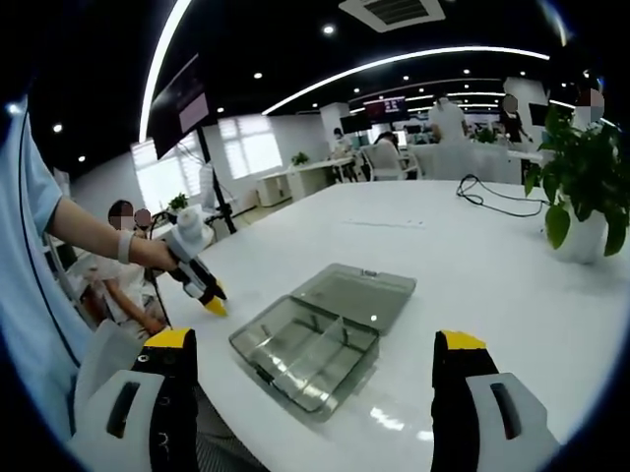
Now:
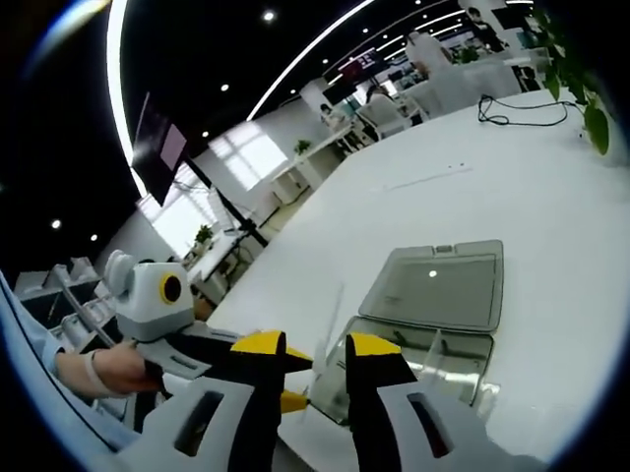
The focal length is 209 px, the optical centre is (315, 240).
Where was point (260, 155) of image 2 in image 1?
[259, 151]
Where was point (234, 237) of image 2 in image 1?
[210, 214]
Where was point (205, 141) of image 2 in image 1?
[217, 116]
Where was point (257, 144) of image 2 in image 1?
[261, 139]
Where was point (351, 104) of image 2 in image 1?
[361, 139]
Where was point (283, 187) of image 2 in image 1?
[267, 189]
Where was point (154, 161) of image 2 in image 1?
[171, 117]
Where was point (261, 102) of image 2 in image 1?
[282, 103]
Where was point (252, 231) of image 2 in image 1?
[226, 216]
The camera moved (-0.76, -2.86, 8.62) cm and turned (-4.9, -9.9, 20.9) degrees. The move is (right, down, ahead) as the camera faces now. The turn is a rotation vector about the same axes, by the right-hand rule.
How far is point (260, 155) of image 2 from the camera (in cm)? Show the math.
Same point in image 1: (259, 151)
Lens distortion: too large to triangulate
Estimated depth ~ 496.1 cm
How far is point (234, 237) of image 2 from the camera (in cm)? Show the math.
Same point in image 1: (210, 214)
Lens distortion: too large to triangulate
Estimated depth ~ 85.0 cm
